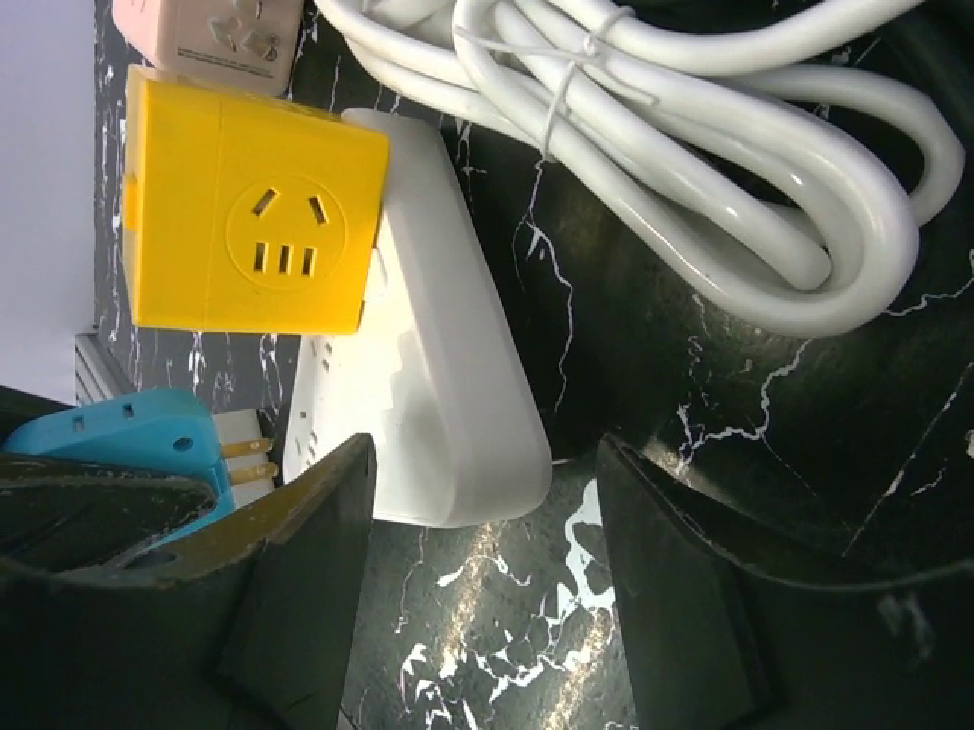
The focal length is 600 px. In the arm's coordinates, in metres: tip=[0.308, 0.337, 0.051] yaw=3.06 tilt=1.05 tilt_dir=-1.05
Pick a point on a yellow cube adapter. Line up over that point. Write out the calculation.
Yellow cube adapter: pixel (251, 196)
Spot straight below the gripper: (485, 449)
Gap right in the image ≈ -0.040 m
Gap up in the image ≈ 0.062 m
Image right, in the arm's axes = (cos(yaw), sin(yaw)) = (cos(3.06), sin(3.06)) = (-0.997, 0.082)
Image up, in the arm's axes = (-sin(yaw), cos(yaw)) = (-0.082, -0.997)
Move = gap right × image right + gap up × image up = -0.040 × (-0.997, 0.082) + 0.062 × (-0.082, -0.997) = (0.035, -0.065) m
New position = tip + move = (0.308, 0.337) + (0.035, -0.065) = (0.343, 0.272) m
Length of the move = √(0.035² + (-0.065)²) = 0.074 m
Already lined up (within 0.02 m)? 0.074 ≥ 0.02, so no
